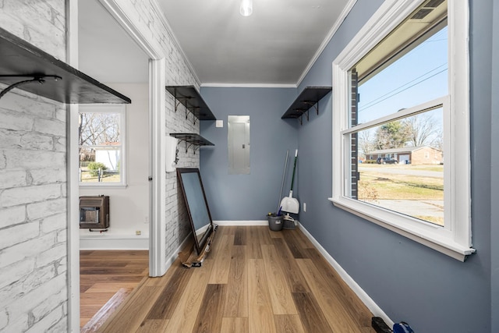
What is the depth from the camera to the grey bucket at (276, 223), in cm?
340.6
